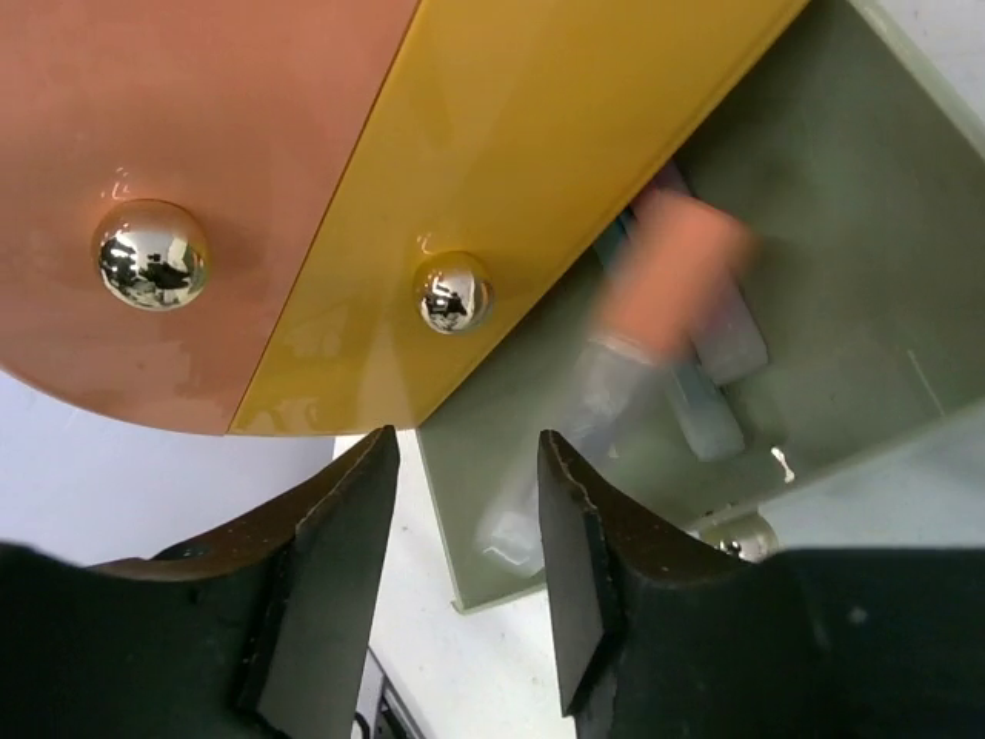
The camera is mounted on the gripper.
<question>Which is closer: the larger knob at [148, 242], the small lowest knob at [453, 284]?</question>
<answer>larger knob</answer>
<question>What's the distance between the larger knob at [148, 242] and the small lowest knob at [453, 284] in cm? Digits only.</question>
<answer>7.2</answer>
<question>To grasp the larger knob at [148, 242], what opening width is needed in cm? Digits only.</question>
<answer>2.2</answer>
